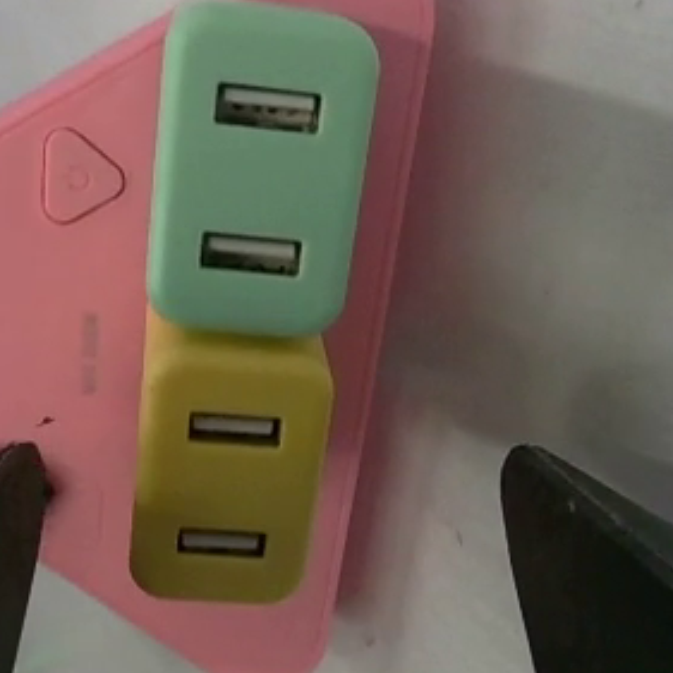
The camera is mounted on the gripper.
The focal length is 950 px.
How wide should I open the fingers to get around the yellow plug at (231, 473)? Tell me briefly. About 0.025 metres, judging by the image.
depth from camera for the green plug at (257, 188)
Tell me briefly. Depth: 0.117 metres.
